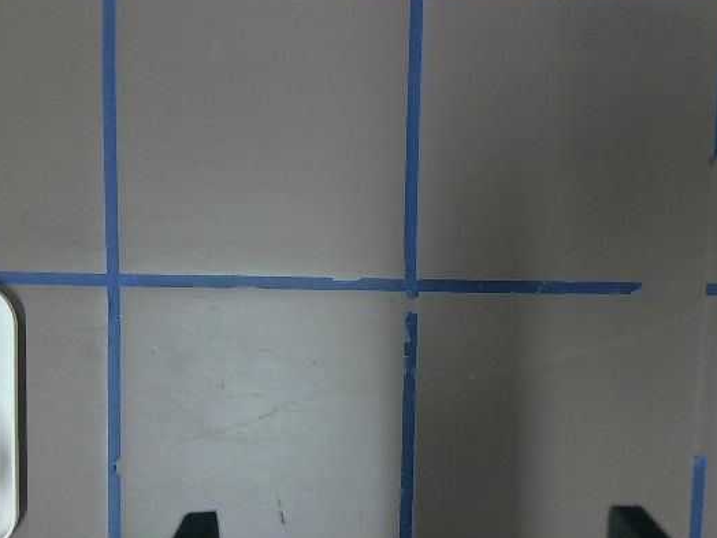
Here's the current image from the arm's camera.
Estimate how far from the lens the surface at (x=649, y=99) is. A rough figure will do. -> Roughly 0.51 meters from the viewpoint.
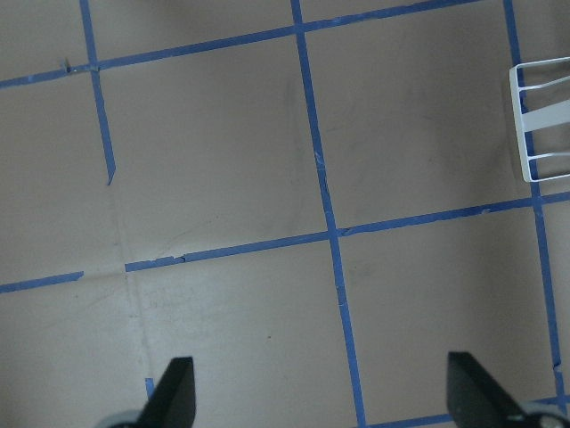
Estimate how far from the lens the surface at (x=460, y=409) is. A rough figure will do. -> Roughly 0.13 meters from the viewpoint.
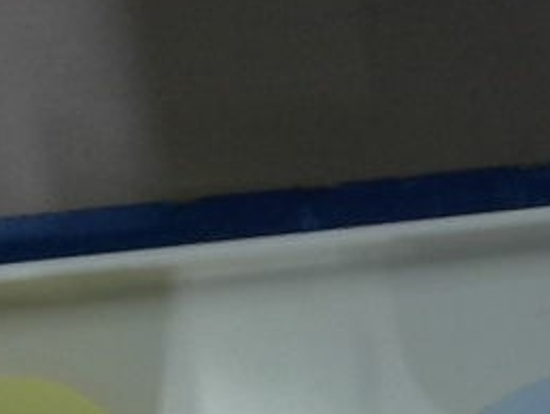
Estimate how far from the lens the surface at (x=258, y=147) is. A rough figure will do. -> Roughly 0.22 meters from the viewpoint.
